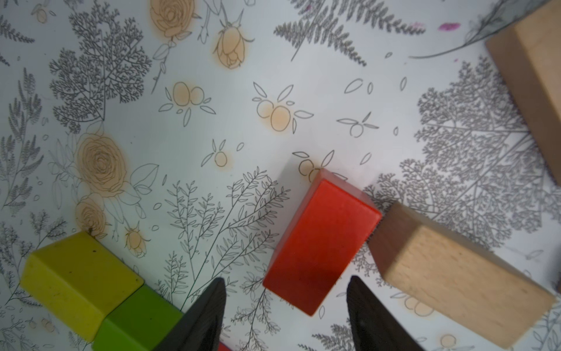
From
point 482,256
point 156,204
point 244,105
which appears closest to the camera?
point 482,256

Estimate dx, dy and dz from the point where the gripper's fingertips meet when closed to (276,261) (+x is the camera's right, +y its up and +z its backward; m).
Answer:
(-0.003, 0.011, 0.000)

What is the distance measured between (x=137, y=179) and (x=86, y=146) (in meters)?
0.042

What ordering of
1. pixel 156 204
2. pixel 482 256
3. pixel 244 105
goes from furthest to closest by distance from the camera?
1. pixel 156 204
2. pixel 244 105
3. pixel 482 256

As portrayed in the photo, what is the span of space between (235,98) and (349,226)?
87mm

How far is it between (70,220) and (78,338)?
106 millimetres

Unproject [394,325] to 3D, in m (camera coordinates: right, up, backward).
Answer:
(0.037, -0.048, -0.066)

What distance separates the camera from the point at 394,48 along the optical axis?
9.5cm

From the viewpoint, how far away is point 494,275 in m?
0.079

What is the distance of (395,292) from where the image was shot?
0.117 m

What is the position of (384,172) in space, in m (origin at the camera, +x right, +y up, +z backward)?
(0.054, 0.001, -0.106)

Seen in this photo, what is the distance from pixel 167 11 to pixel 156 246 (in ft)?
0.456

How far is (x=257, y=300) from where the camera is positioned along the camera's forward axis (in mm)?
134

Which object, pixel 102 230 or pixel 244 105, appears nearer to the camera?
pixel 244 105

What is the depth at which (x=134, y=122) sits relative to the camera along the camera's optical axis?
0.410ft

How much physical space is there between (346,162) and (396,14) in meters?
0.069

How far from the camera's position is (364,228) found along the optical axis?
8.5cm

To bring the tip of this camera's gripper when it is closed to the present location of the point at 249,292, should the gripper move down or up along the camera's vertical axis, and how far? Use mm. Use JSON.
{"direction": "down", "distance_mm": 25}

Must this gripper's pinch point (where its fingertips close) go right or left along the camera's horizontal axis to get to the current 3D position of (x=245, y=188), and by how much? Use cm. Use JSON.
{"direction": "left", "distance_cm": 2.3}

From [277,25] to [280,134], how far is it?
52mm

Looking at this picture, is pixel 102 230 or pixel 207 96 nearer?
pixel 207 96

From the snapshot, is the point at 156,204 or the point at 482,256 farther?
the point at 156,204

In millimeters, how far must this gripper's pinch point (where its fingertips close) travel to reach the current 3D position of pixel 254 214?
43

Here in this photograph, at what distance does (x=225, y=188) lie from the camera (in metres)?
0.123

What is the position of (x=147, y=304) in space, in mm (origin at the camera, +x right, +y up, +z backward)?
(-95, -85, -137)

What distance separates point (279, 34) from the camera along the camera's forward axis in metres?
0.102

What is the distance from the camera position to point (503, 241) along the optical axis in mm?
102
